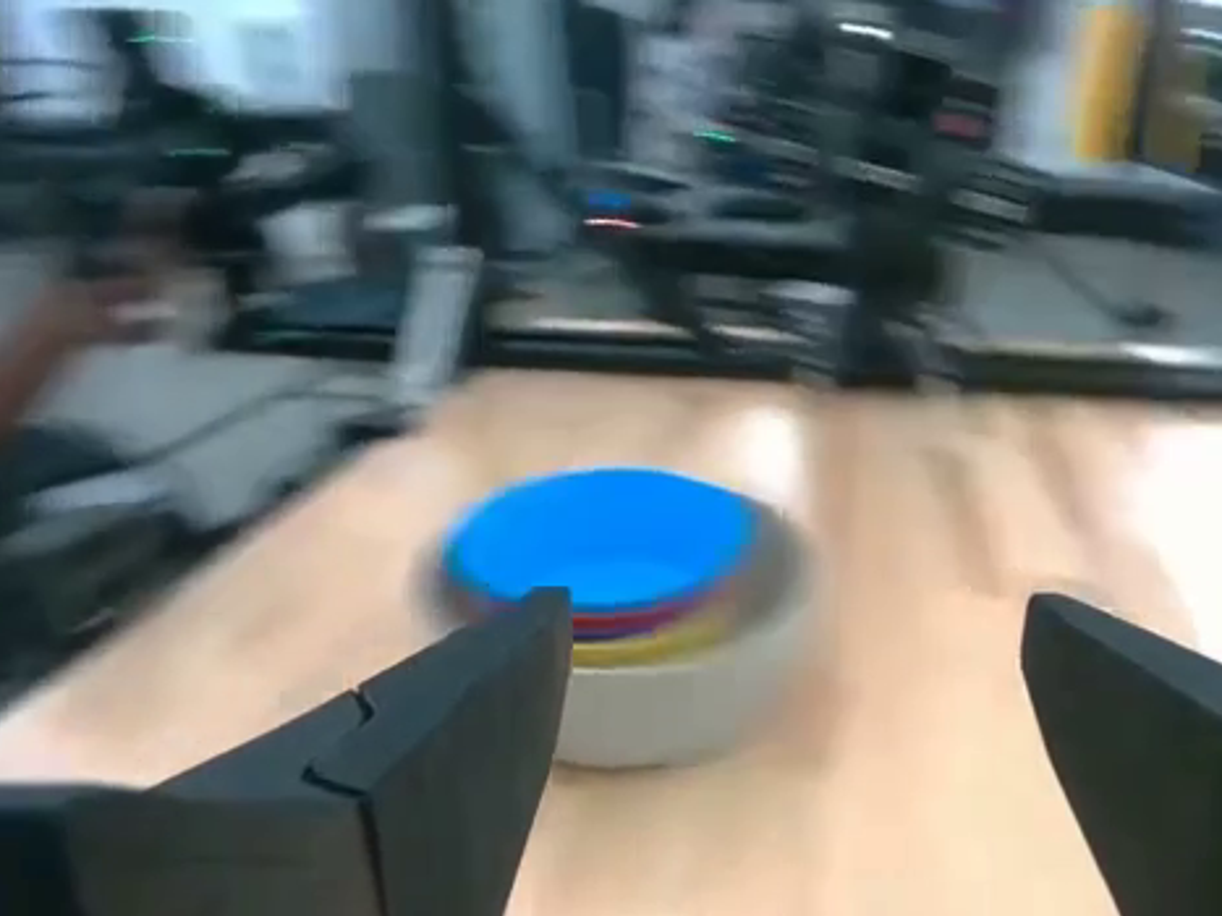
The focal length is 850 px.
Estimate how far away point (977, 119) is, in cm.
52.9
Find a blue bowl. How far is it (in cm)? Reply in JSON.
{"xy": [631, 535], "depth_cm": 37.8}
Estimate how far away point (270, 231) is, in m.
0.762
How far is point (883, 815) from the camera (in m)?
0.302
